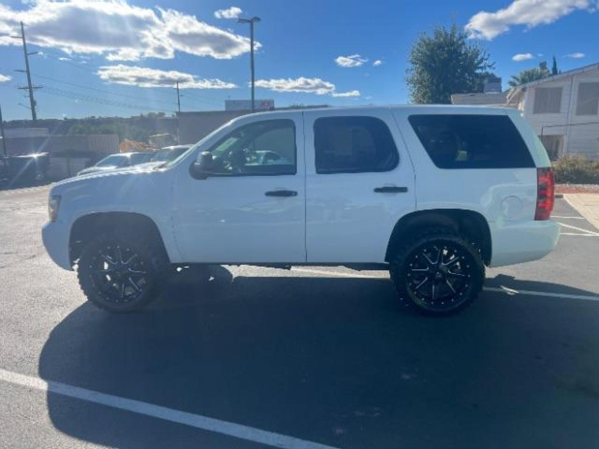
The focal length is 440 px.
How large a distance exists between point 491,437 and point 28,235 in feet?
30.2

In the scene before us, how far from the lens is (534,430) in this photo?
2.69 m

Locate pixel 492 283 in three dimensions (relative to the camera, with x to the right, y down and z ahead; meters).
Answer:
(2.42, 0.74, 5.50)

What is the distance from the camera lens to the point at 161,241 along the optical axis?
443 centimetres

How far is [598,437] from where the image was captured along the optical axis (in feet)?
8.59

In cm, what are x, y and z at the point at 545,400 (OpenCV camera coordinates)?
(168, 121, 299)

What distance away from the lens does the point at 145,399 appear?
10.1 feet

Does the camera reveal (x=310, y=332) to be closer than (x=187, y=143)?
Yes

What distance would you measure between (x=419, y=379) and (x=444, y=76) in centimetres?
3947

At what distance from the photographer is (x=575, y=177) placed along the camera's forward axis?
56.7 feet

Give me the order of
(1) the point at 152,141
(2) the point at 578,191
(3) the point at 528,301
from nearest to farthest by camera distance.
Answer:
(3) the point at 528,301
(2) the point at 578,191
(1) the point at 152,141

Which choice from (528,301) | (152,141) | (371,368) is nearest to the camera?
(371,368)

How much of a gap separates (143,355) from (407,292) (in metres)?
2.52

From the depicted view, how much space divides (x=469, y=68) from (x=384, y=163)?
3931 centimetres

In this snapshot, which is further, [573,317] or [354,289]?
[354,289]

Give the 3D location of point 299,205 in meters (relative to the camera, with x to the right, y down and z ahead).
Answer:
(0.00, -0.18, 4.16)

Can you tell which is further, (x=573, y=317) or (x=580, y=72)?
(x=580, y=72)

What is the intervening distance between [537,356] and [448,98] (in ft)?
124

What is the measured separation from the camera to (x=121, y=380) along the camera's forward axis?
3320 millimetres

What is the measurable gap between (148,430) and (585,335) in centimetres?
374

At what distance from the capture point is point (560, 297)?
16.2 ft

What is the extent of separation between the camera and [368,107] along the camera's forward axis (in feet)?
14.4

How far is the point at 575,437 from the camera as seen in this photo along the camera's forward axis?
262cm
